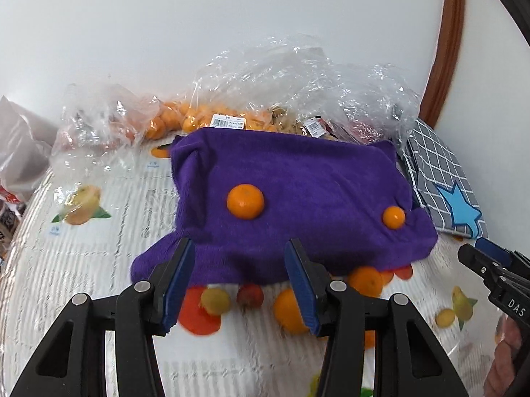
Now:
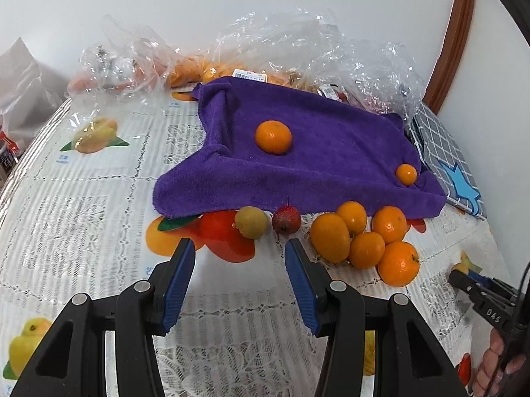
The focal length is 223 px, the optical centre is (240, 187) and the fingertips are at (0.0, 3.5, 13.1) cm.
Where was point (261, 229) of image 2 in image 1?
[226, 307]
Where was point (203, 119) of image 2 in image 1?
[177, 185]
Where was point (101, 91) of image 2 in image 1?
[84, 151]
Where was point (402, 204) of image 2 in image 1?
[385, 255]
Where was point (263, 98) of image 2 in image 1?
[241, 149]
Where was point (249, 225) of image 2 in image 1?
[215, 304]
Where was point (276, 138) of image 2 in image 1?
[246, 206]
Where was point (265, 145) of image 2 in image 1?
[236, 213]
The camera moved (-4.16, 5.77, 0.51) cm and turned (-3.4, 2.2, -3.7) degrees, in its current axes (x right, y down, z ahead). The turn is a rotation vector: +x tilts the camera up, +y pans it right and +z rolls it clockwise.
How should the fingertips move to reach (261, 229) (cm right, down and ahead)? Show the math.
Same point in image 1: (226, 307)
Lens distortion: too large to triangulate
Depth by eye: about 16.3 cm
Right of the camera = (x - centre x) * depth / focal length = (261 - 240) * 16.3 / 223 = 1.5 cm
Down from the camera = (y - centre y) * depth / focal length = (229 - 187) * 16.3 / 223 = 3.1 cm
From the fingertips = (right, down, depth) - fingertips = (1.5, 3.1, 16.3) - (0.0, 3.5, 13.1) = (1.5, -0.4, 3.2) cm
Would the fingertips close on that exact spot? no
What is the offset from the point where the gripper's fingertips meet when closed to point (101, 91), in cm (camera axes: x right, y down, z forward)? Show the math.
Same point in image 1: (84, 151)
Lens distortion: too large to triangulate
Depth by eye: about 22.7 cm
Right of the camera: about -17.9 cm
Down from the camera: about -12.4 cm
From the fingertips = (right, down, depth) - fingertips = (-17.9, -12.4, 22.7) - (0.0, 3.5, 13.1) = (-17.9, -15.9, 9.6) cm
Would the fingertips close on that exact spot? no
